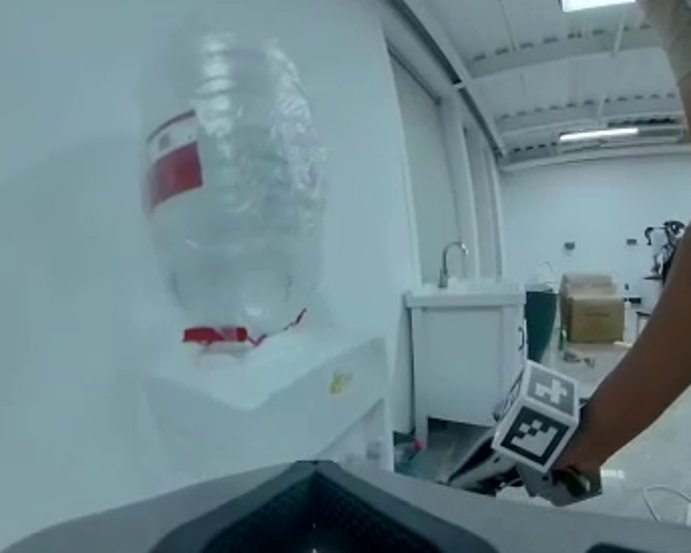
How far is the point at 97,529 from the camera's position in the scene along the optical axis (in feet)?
0.14

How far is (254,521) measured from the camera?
0.06 meters

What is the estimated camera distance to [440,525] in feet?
0.20

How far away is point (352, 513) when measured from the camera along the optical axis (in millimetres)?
74

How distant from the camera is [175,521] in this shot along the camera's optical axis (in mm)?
54

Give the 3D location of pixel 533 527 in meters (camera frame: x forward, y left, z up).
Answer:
(0.055, -0.048, -0.060)

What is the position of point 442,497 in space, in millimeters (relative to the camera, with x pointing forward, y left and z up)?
(75, -31, -64)

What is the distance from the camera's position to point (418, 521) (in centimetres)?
6.1

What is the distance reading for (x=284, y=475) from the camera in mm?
85

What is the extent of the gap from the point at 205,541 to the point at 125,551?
0.02m

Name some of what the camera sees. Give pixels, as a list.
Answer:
- dispenser [264, 383]

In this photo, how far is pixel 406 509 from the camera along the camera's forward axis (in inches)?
2.64
